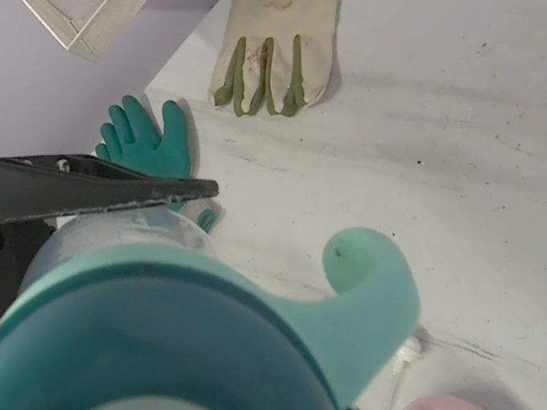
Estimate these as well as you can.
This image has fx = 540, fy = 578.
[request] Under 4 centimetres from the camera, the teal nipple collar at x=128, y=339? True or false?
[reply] false
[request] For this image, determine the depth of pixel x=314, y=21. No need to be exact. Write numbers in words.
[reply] fifty-seven centimetres
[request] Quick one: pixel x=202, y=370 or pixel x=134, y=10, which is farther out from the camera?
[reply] pixel x=134, y=10
